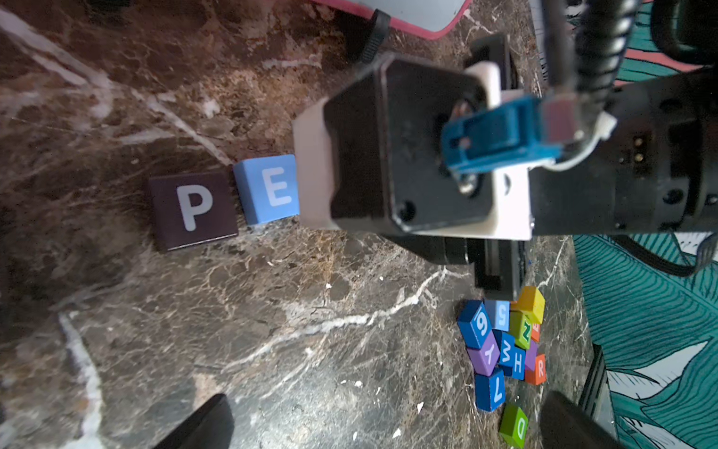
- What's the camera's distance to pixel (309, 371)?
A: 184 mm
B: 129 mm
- A
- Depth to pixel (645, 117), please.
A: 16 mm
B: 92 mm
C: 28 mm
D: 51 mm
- B
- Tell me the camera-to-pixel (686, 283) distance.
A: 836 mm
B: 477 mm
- B
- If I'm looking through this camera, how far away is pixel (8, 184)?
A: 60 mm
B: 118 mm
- B
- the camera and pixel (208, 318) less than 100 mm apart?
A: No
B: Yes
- A
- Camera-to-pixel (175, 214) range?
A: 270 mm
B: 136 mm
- B
